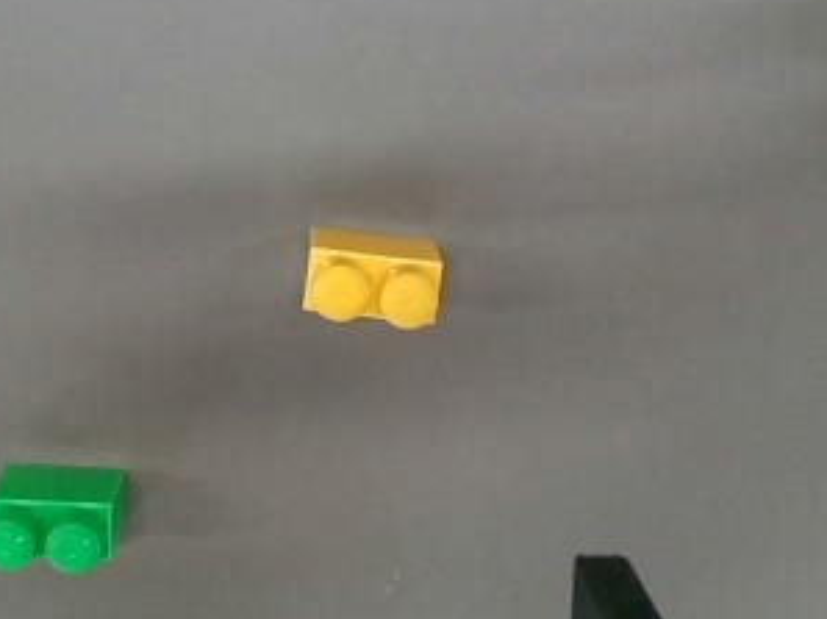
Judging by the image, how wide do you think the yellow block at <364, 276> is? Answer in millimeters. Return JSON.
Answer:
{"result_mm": 40}
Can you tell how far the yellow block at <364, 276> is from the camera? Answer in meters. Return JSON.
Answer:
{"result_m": 0.492}
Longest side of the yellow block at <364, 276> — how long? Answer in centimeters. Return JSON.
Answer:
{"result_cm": 5.9}
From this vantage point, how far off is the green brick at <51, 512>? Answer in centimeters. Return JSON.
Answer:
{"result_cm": 51.8}
